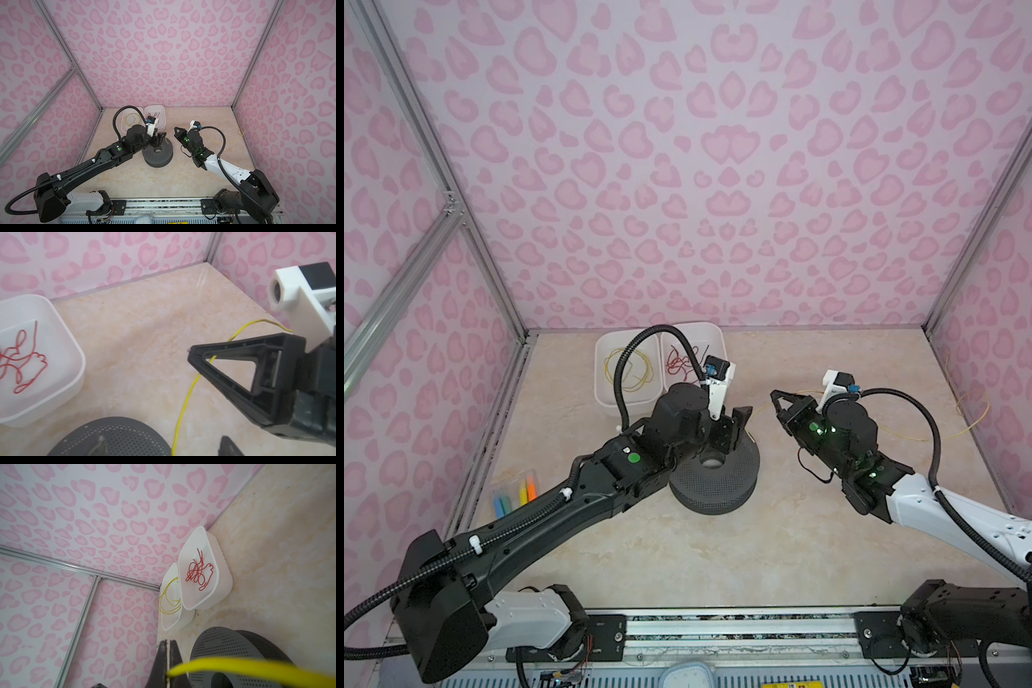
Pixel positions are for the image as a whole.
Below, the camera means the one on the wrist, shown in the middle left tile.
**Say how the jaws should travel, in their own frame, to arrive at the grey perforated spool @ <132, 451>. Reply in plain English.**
To get to the grey perforated spool @ <132, 451>: 0.038 m to the left, 0.162 m down and 0.111 m forward.

